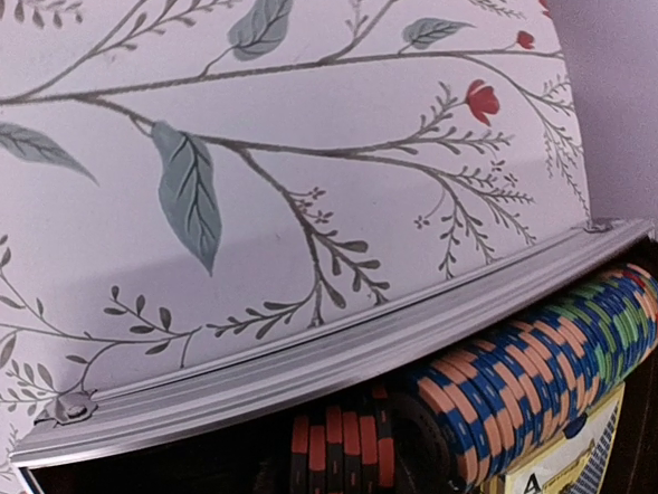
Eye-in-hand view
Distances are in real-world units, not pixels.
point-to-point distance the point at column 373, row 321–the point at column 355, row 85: 3 inches.
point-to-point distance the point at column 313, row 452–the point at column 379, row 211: 3 inches.
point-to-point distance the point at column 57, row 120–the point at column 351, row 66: 3 inches.
